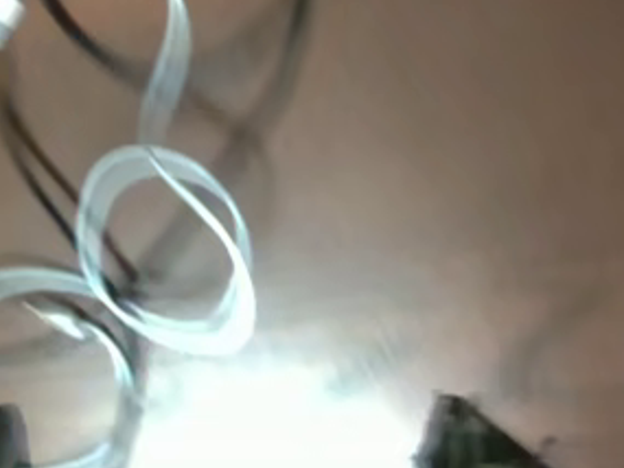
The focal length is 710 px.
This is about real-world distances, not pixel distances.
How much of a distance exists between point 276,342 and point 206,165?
93mm

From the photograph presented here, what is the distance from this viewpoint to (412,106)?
1.107 ft

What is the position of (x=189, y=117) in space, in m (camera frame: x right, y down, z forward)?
(-0.059, -0.056, 0.335)

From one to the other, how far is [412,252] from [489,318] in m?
0.048

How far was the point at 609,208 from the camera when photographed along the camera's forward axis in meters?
0.345

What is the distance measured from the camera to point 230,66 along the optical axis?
13.10 inches

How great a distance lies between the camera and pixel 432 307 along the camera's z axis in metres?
0.349

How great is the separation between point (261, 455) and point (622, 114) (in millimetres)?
233

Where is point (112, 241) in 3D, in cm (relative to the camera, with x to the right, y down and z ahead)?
(-9.9, 0.4, 34.1)

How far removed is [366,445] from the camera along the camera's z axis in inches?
14.05

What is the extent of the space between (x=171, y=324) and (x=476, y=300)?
14.6cm

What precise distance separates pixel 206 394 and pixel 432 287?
0.399 feet

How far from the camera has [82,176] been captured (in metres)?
0.337

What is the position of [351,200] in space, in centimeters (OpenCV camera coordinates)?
(1.7, -1.6, 34.2)

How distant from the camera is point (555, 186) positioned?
1.127 ft

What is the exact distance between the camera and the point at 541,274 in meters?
0.348

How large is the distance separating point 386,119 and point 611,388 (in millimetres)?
165

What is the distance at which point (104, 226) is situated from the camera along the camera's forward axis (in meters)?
0.340
